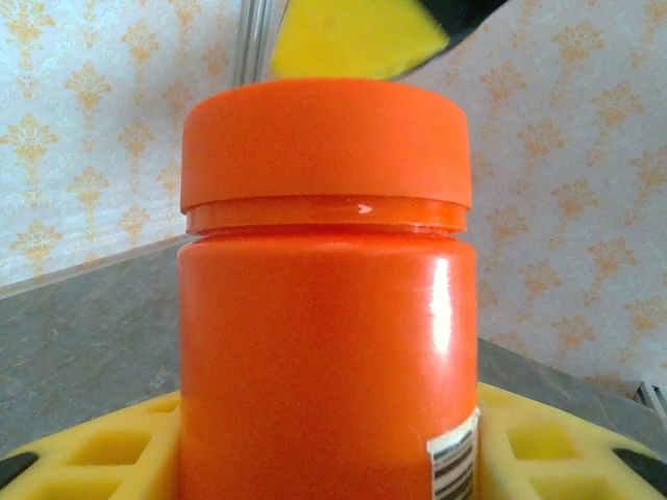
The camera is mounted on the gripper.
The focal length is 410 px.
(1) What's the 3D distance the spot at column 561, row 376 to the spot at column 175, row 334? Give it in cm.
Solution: 49.3
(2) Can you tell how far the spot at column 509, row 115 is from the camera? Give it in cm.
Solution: 56.8
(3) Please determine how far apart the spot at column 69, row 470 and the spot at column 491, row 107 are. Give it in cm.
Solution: 62.8
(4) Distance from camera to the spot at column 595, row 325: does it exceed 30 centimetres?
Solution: yep
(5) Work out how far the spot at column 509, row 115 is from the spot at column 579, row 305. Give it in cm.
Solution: 29.1
